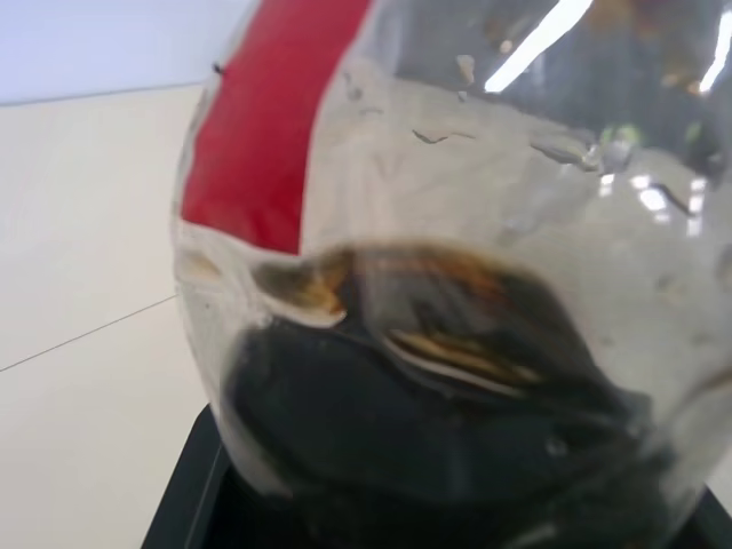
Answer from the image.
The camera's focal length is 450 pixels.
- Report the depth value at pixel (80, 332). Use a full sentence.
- The distance from the camera to pixel (80, 332) is 0.221 metres.
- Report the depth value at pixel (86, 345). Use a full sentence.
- The distance from the camera to pixel (86, 345) is 0.214 metres.
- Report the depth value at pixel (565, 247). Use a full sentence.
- The distance from the camera to pixel (565, 247) is 0.237 metres.
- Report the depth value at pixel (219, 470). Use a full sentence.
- The distance from the camera to pixel (219, 470) is 0.065 metres.
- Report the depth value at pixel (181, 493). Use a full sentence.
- The distance from the camera to pixel (181, 493) is 0.060 metres.
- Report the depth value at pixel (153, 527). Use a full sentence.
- The distance from the camera to pixel (153, 527) is 0.056 metres.
